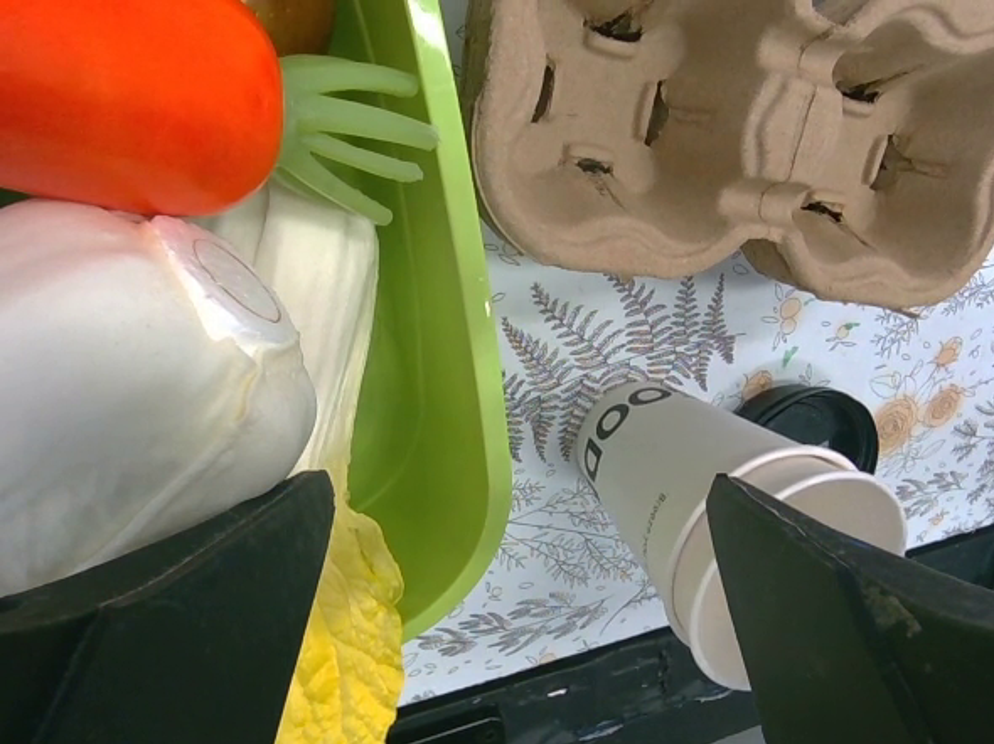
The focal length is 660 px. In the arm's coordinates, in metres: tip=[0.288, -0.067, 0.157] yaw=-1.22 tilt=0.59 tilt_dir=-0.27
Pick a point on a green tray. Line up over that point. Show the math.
Green tray: at (432, 472)
Where the gripper would land: (413, 345)
Gap right in the image ≈ 0.004 m
Gap up in the image ≈ -0.051 m
Image right, in the arm's axes = (cos(yaw), sin(yaw)) = (cos(-1.22), sin(-1.22)) = (0.344, -0.939)
Image up, in the arm's axes = (-sin(yaw), cos(yaw)) = (0.939, 0.344)
Move = gap right × image right + gap up × image up = 0.004 × (0.344, -0.939) + (-0.051) × (0.939, 0.344) = (-0.047, -0.021) m
Goal = tip + move = (0.288, -0.067) + (-0.047, -0.021) = (0.241, -0.088) m
Distance to move = √((-0.047)² + (-0.021)²) = 0.051 m
Lined up before the move (within 0.02 m)? 0.051 ≥ 0.02, so no
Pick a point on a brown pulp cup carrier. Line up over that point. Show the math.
Brown pulp cup carrier: at (784, 143)
Where the gripper would land: (413, 345)
Gap right in the image ≈ 0.116 m
Gap up in the image ≈ 0.070 m
Image right, in the arm's axes = (cos(yaw), sin(yaw)) = (cos(-1.22), sin(-1.22)) = (0.344, -0.939)
Image up, in the arm's axes = (-sin(yaw), cos(yaw)) = (0.939, 0.344)
Move = gap right × image right + gap up × image up = 0.116 × (0.344, -0.939) + 0.070 × (0.939, 0.344) = (0.106, -0.085) m
Goal = tip + move = (0.288, -0.067) + (0.106, -0.085) = (0.394, -0.152) m
Distance to move = √(0.106² + (-0.085)²) = 0.136 m
Lined up before the move (within 0.02 m)? 0.136 ≥ 0.02, so no
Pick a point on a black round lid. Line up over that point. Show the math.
Black round lid: at (817, 416)
Where the gripper would land: (413, 345)
Gap right in the image ≈ 0.215 m
Gap up in the image ≈ -0.066 m
Image right, in the arm's axes = (cos(yaw), sin(yaw)) = (cos(-1.22), sin(-1.22)) = (0.344, -0.939)
Image up, in the arm's axes = (-sin(yaw), cos(yaw)) = (0.939, 0.344)
Move = gap right × image right + gap up × image up = 0.215 × (0.344, -0.939) + (-0.066) × (0.939, 0.344) = (0.012, -0.225) m
Goal = tip + move = (0.288, -0.067) + (0.012, -0.225) = (0.300, -0.292) m
Distance to move = √(0.012² + (-0.225)²) = 0.225 m
Lined up before the move (within 0.02 m)? 0.225 ≥ 0.02, so no
